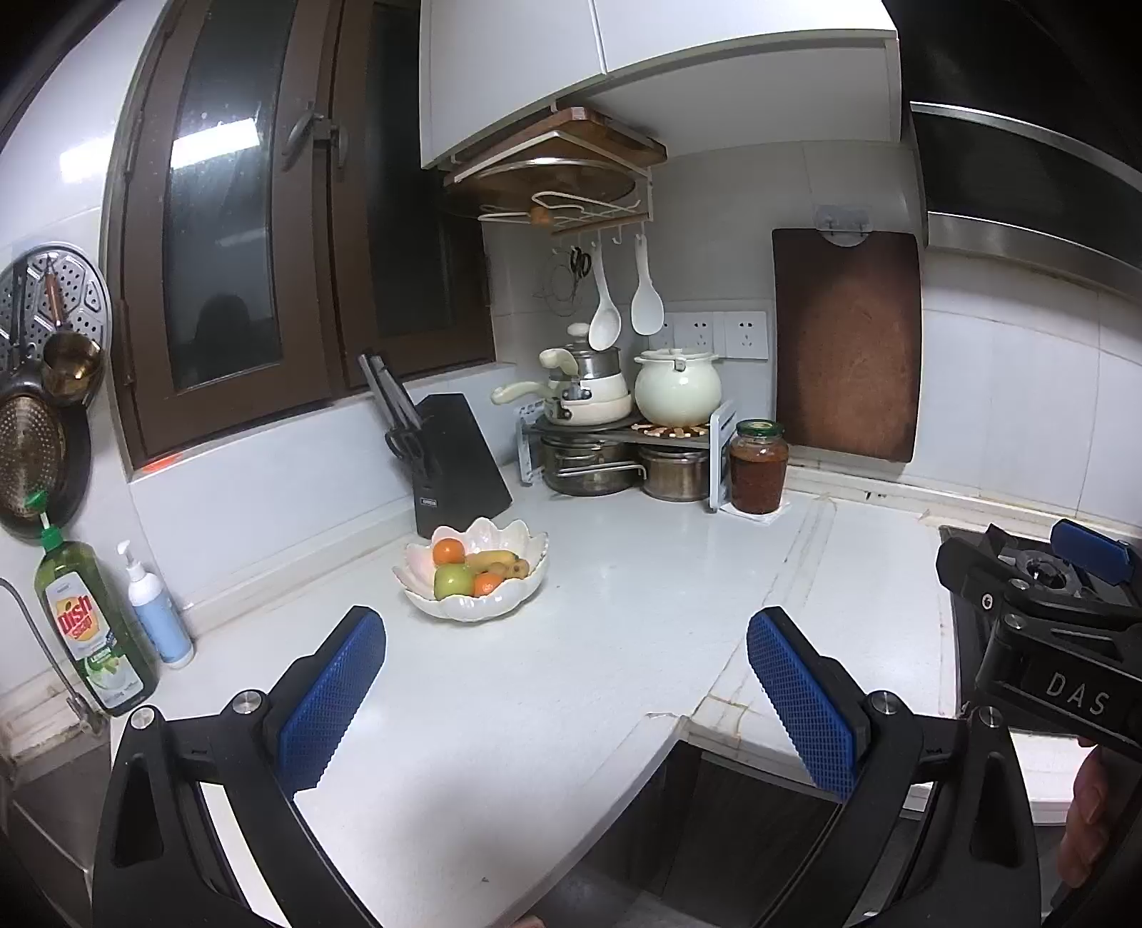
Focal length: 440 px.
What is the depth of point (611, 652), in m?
0.43
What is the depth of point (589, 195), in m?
0.58
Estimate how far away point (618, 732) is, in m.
0.34
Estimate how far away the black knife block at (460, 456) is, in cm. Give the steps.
True size ≈ 13.7 cm
Edge pixels: (412, 478), (487, 445)
Size in the image = √((487 − 412)² + (478 − 445)²) = 82 px
Depth = focal length × true size / size in the image = 440 × 13.7 / 82 = 73.5 cm
